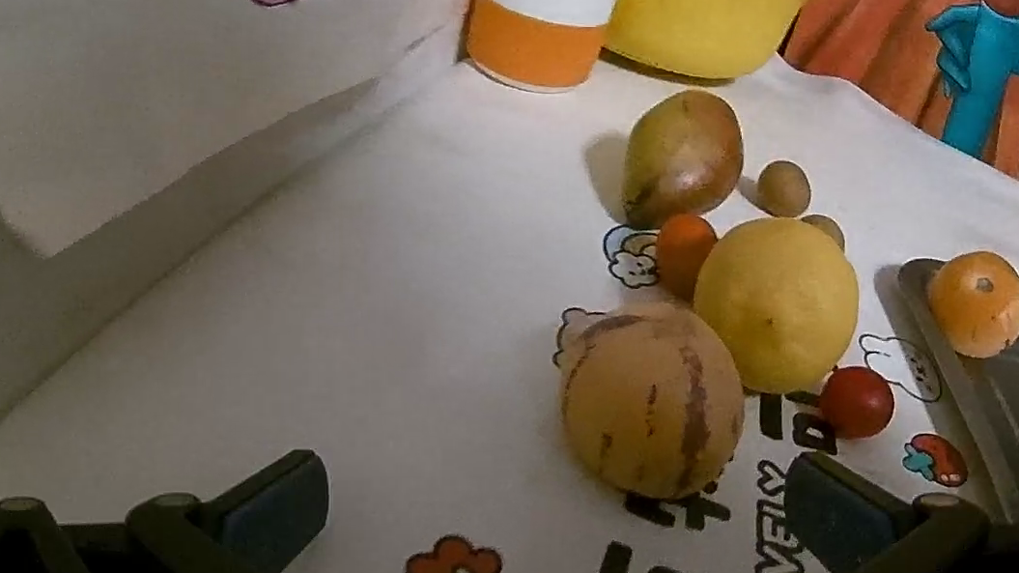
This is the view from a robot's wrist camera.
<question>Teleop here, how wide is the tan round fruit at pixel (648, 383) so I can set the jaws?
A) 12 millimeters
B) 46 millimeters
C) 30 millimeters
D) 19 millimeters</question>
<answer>B</answer>
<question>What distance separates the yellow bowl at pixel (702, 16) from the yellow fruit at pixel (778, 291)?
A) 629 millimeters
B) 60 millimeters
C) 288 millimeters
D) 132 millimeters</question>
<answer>C</answer>
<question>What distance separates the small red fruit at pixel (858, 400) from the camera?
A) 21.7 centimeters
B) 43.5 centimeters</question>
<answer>A</answer>
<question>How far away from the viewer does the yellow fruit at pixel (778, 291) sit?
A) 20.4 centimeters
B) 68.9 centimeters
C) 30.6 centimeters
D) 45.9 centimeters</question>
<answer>A</answer>
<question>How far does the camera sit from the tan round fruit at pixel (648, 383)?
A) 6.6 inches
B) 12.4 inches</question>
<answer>A</answer>
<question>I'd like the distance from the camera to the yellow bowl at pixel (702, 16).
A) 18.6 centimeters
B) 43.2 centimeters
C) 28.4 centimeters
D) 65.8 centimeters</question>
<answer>B</answer>
